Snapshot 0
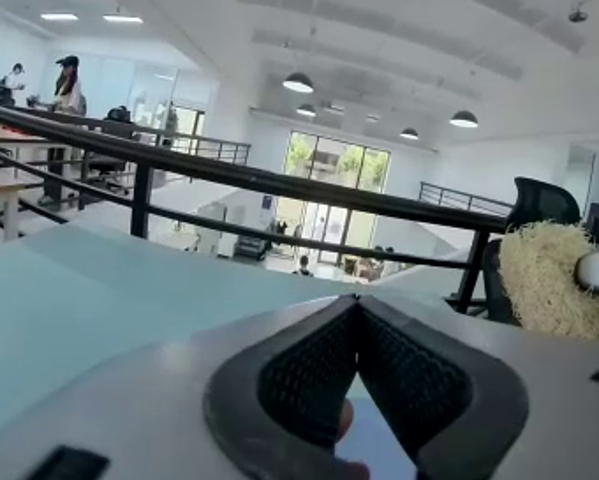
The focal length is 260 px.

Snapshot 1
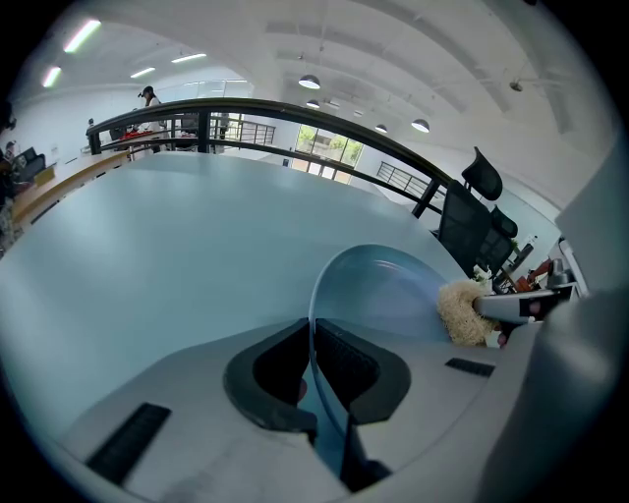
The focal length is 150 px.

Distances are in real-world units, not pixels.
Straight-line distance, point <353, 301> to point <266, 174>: 42 centimetres.
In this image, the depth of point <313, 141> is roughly 546 centimetres.
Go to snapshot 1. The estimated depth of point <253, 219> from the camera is 22 centimetres.
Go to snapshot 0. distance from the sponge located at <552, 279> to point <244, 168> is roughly 93 centimetres
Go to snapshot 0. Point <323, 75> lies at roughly 542 centimetres from the camera.
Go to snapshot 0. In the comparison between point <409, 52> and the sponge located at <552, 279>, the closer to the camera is the sponge located at <552, 279>.
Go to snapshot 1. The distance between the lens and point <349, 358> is 7 centimetres.
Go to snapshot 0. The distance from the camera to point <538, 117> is 322 centimetres.
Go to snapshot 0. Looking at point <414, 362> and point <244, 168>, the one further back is point <244, 168>.
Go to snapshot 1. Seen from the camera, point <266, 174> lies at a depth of 41 centimetres.
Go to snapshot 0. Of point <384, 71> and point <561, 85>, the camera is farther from point <384, 71>.
